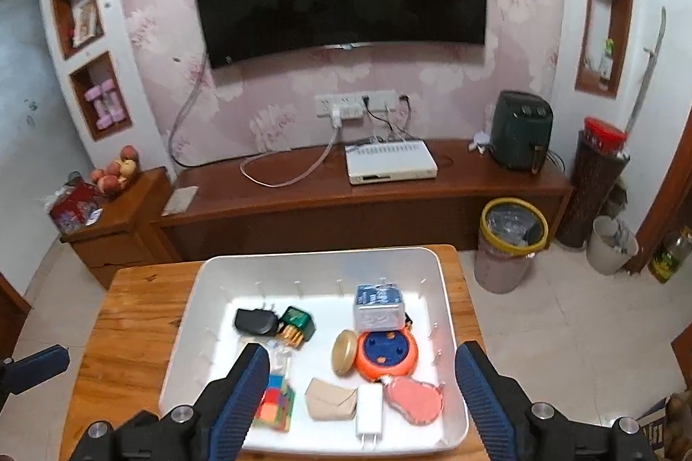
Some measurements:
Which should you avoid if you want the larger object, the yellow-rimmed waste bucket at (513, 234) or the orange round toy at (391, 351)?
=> the orange round toy
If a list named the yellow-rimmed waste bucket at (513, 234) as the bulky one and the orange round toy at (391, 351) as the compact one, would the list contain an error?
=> no
